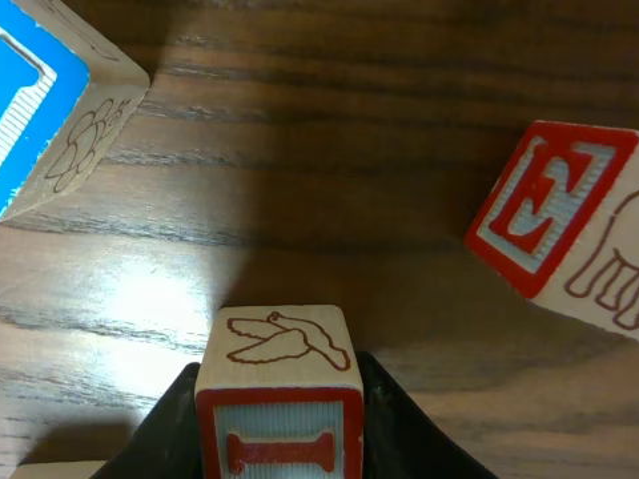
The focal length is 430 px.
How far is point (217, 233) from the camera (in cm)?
9.8
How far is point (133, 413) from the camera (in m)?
0.114
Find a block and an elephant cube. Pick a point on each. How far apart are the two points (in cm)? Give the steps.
Block: pixel (278, 387), depth ≈ 7.4 cm
Elephant cube: pixel (583, 230), depth ≈ 6.4 cm
Gap across the image ≈ 5.3 cm
Depth gap = 7.4 - 6.4 = 1.0 cm
Straight-line distance = √(gap across the image² + depth gap²) = √(5.3² + 1.0²) = 5.4 cm
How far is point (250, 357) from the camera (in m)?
0.082
